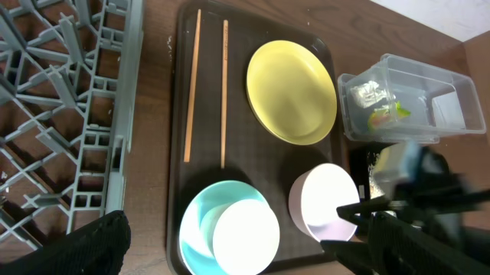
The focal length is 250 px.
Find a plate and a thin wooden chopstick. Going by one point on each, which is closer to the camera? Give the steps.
Plate: pixel (289, 84), depth ~ 43.8 cm
Thin wooden chopstick: pixel (197, 24), depth ~ 37.9 cm
Comparison: 37.9 < 43.8
Closer to the camera: thin wooden chopstick
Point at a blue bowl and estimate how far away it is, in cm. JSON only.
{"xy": [228, 191], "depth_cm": 30.3}
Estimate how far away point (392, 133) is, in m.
0.478
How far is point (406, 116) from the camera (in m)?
0.555
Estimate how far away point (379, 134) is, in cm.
49.0
